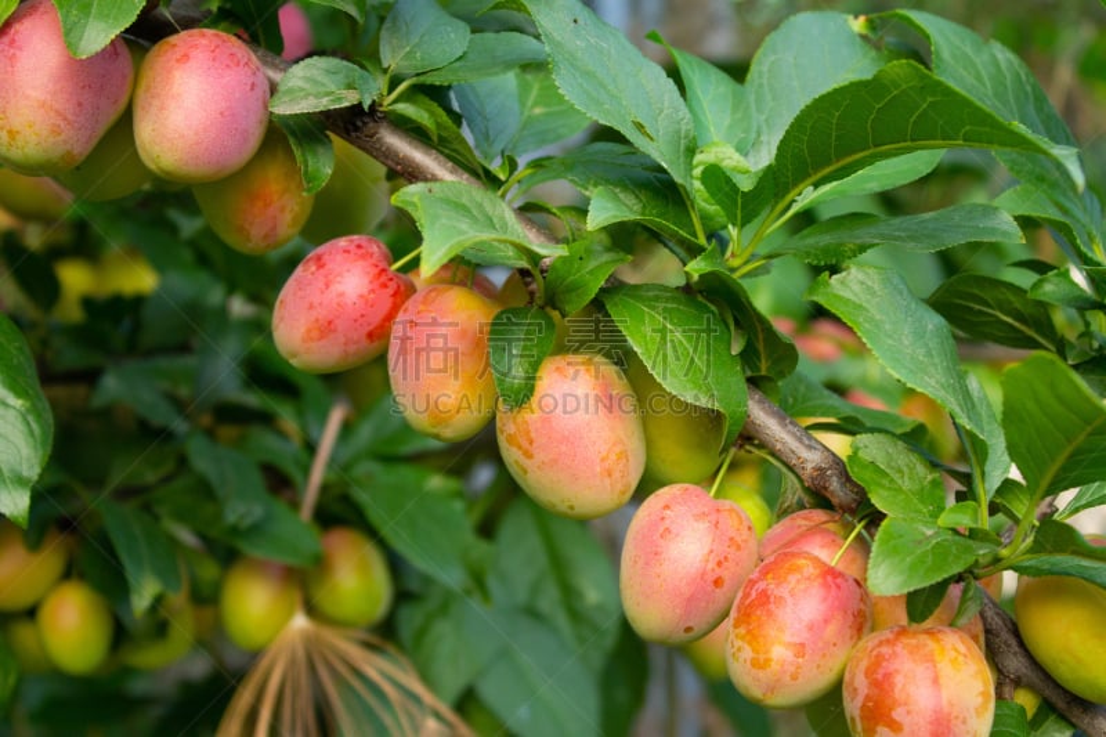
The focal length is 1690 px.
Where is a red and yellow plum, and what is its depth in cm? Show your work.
Location: (575, 437)
Edges: (571, 354), (578, 517)
Span in pixels = sqrt((578 - 571)^2 + (517 - 354)^2) = 163 px
Actual span: about 4.3 cm
Depth = focal length * actual span / span in pixels = 1690 * 4.3 / 163 = 44.6 cm
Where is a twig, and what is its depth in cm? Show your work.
Location: (322, 456)
Edges: (303, 520), (343, 396)
Span in pixels = sqrt((343 - 303)^2 + (520 - 396)^2) = 130 px
Actual span: about 5.5 cm
Depth = focal length * actual span / span in pixels = 1690 * 5.5 / 130 = 71.5 cm
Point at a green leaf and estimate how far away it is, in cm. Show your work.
Location: (888, 127)
Edges: (780, 144), (1054, 147)
Span in pixels = sqrt((1054 - 780)^2 + (147 - 144)^2) = 274 px
Actual span: about 6.7 cm
Depth = focal length * actual span / span in pixels = 1690 * 6.7 / 274 = 41.3 cm
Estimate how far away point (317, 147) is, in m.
0.477
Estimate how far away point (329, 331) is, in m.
0.473
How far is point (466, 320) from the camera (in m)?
0.454
